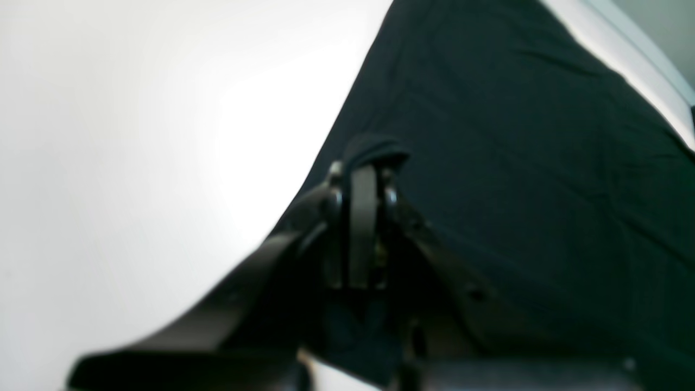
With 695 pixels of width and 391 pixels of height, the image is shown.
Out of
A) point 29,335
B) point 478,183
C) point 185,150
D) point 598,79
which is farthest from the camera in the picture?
point 598,79

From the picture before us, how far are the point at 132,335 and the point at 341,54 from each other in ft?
0.718

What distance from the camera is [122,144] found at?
15.9 centimetres

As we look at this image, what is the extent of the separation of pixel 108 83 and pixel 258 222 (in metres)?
0.118

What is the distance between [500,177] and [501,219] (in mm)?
36

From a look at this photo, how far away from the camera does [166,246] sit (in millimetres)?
149

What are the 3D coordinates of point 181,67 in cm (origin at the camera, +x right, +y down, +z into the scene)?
(-10.9, -8.3, 18.5)

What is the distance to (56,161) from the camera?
147 mm

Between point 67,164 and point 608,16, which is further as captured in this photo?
point 608,16

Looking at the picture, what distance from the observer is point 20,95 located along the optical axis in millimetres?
152

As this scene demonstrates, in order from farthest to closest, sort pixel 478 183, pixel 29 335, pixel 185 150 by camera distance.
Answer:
1. pixel 478 183
2. pixel 185 150
3. pixel 29 335

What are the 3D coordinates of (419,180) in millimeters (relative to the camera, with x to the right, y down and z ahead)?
(50, -14, 221)

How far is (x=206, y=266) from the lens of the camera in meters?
0.151

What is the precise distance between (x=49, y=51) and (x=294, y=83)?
13.9cm

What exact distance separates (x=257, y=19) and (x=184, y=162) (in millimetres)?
125

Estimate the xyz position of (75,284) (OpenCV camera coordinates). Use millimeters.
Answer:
(-127, 39, 133)

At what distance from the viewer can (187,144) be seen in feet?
0.557

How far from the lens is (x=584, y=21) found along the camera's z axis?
1.227ft

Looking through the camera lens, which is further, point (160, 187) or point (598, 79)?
point (598, 79)

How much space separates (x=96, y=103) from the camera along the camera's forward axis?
16.2 centimetres

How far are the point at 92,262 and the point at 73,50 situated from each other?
0.127 m

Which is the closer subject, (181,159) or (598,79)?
(181,159)

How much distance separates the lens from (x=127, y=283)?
13.9cm
